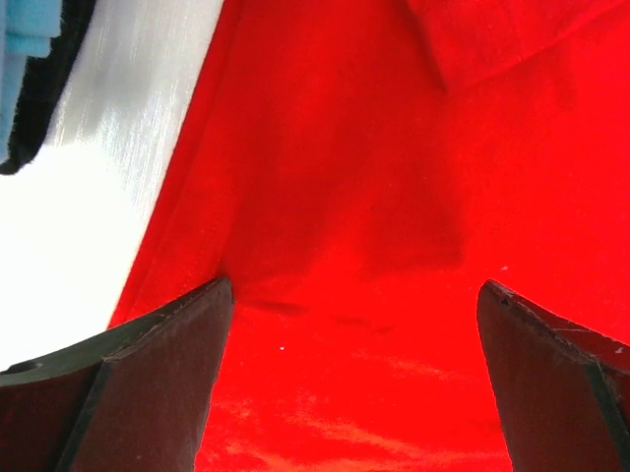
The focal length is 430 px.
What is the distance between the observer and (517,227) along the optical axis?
146 mm

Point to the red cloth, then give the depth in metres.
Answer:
[516,147], 0.135 metres

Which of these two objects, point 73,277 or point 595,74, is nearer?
point 595,74

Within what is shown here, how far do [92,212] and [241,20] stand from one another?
0.08 meters

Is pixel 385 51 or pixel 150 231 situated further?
pixel 150 231

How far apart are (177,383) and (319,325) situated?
6.2cm

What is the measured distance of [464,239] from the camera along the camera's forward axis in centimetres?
14.7

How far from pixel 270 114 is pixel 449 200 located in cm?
6.5

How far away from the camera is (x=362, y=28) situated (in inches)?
4.79

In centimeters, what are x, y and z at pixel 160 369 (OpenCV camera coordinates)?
(-3.5, 3.1, 10.0)

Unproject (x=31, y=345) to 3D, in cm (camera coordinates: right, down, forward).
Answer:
(-10.2, 3.9, 16.0)

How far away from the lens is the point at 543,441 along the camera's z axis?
91mm

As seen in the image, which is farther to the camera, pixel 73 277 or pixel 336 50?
pixel 73 277

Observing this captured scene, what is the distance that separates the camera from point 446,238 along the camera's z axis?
5.78 inches

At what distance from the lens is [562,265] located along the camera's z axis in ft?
0.50

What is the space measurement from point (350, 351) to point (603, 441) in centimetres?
10.1

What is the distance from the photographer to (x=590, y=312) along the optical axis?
6.20 inches

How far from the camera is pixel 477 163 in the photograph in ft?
0.45
